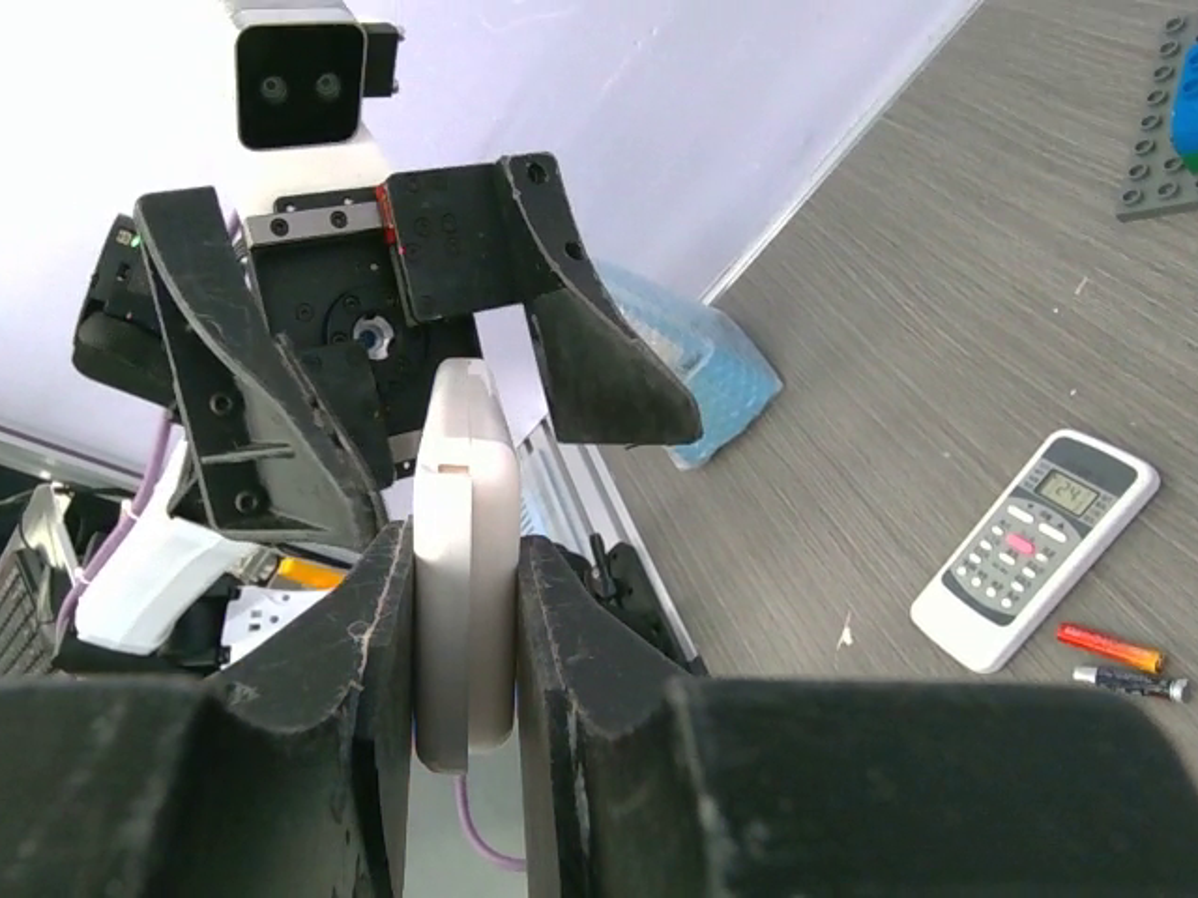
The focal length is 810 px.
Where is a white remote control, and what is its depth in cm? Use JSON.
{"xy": [1084, 485], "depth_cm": 41.0}
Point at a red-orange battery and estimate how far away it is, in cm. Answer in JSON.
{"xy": [1090, 640], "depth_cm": 39.0}
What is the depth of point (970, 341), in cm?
50.7
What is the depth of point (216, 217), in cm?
22.7
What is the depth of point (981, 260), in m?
0.520
